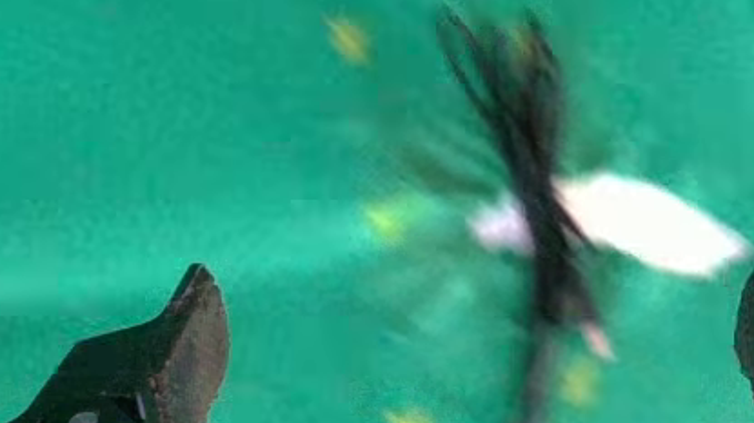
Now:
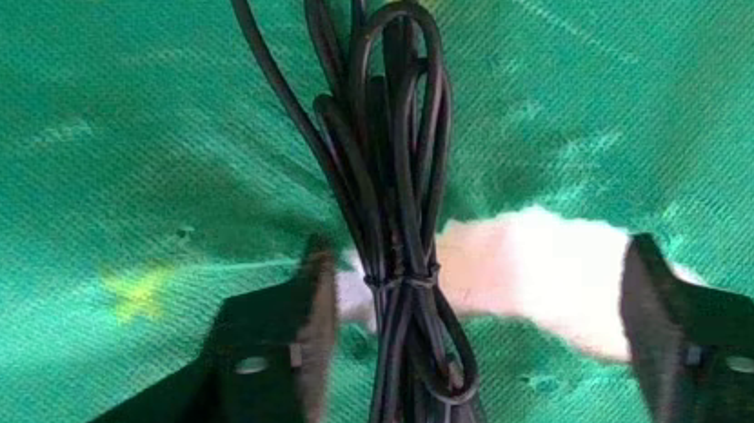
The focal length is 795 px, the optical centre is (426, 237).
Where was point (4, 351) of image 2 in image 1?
[304, 257]
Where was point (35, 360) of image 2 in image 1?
[322, 262]
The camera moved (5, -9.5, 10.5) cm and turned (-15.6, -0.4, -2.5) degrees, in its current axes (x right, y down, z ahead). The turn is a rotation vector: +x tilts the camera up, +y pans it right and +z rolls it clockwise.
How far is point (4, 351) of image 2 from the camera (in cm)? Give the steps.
In image 1: (304, 257)
Lens distortion: small
Corrected for the turn = (304, 257) rotated by (15.6, 0.4, 2.5) degrees = (310, 31)
Disparity in y = 31 - 351 = -320 px
Pixels from centre = 31 - 237 = -206 px
Depth = (focal length · move down - pixels from centre · move ahead) / disparity = (795 · (-9.5) - (-206) · 10.5) / (-320) = (-7552.5 - (-2163)) / (-320) = -5389.5 / (-320) = 16.8 cm
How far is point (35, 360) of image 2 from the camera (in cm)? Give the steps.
In image 1: (322, 262)
Lens distortion: small
Corrected for the turn = (322, 262) rotated by (15.6, 0.4, 2.5) degrees = (328, 37)
Disparity in y = 37 - 360 = -323 px
Pixels from centre = 37 - 237 = -200 px
Depth = (focal length · move down - pixels from centre · move ahead) / disparity = (795 · (-9.5) - (-200) · 10.5) / (-323) = (-7552.5 - (-2100)) / (-323) = -5452.5 / (-323) = 16.9 cm
